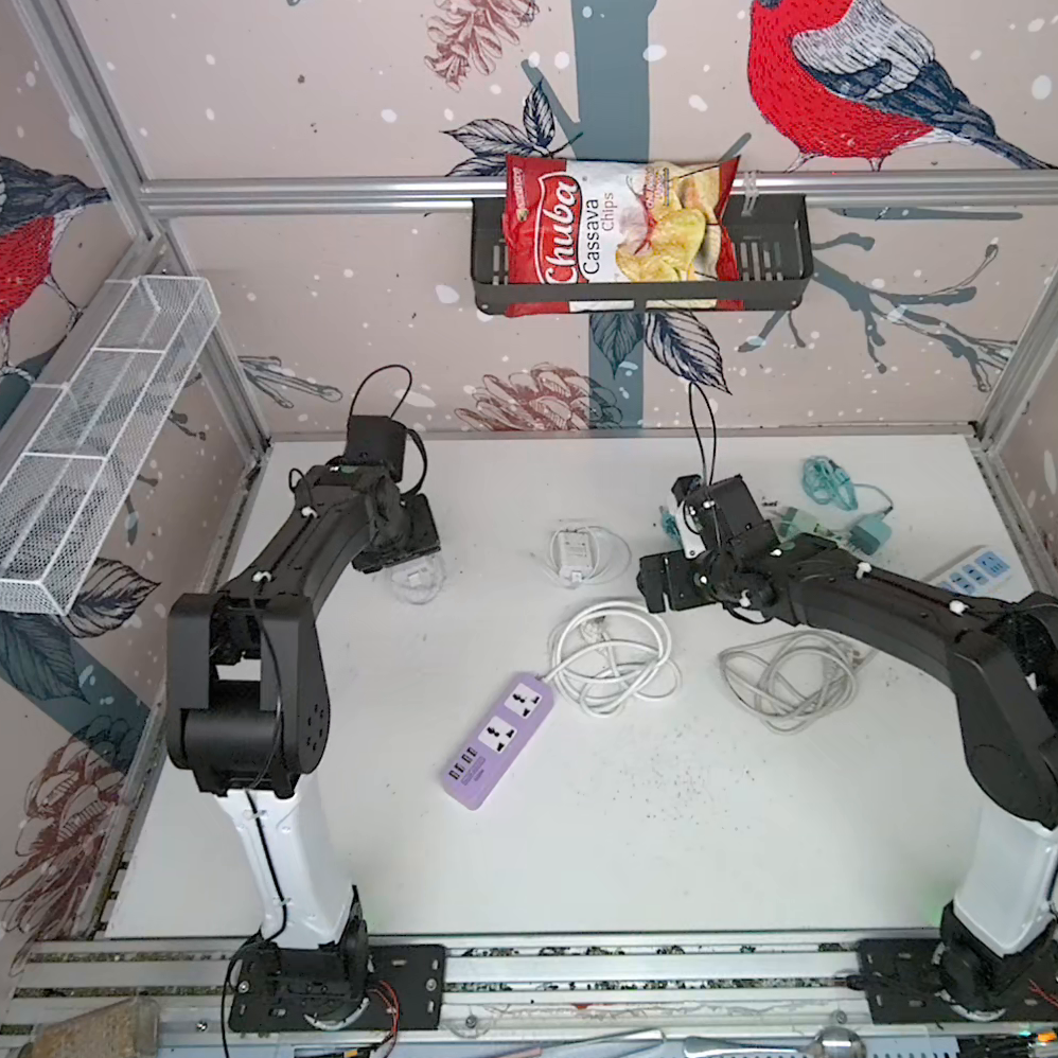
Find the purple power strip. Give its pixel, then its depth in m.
(497, 744), 0.880 m
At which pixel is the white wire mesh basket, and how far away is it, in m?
(45, 525), 0.730 m
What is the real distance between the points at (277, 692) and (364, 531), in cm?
20.1
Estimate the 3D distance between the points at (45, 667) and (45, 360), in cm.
32.2
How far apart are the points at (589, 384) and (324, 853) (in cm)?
80.4
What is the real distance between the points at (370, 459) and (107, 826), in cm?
55.1
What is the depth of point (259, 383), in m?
1.217
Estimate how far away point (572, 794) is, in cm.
87.1
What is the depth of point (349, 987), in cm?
68.1
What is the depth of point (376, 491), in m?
0.721
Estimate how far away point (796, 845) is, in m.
0.835
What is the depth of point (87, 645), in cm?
86.9
